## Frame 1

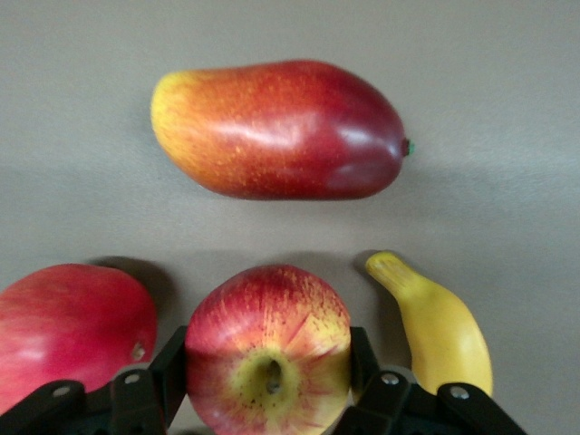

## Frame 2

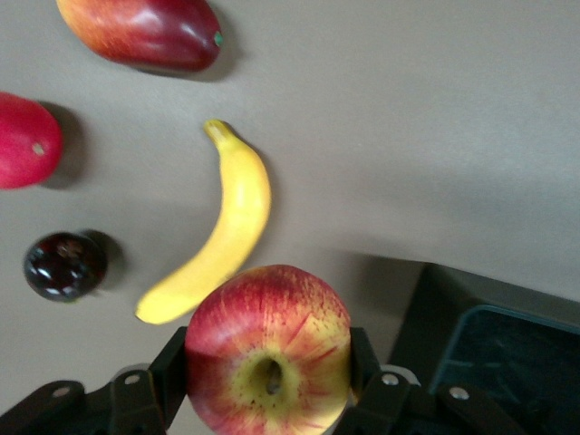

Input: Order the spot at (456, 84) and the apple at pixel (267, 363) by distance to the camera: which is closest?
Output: the apple at pixel (267, 363)
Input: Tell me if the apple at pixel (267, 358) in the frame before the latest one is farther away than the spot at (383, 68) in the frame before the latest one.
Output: no
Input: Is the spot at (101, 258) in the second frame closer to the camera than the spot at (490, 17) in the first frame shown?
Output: no
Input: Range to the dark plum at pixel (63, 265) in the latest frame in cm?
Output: 28.2 cm
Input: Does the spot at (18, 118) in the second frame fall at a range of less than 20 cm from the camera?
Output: no
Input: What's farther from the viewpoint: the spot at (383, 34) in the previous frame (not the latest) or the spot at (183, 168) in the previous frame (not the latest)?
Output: the spot at (383, 34) in the previous frame (not the latest)
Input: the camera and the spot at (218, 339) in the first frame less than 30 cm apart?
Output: yes
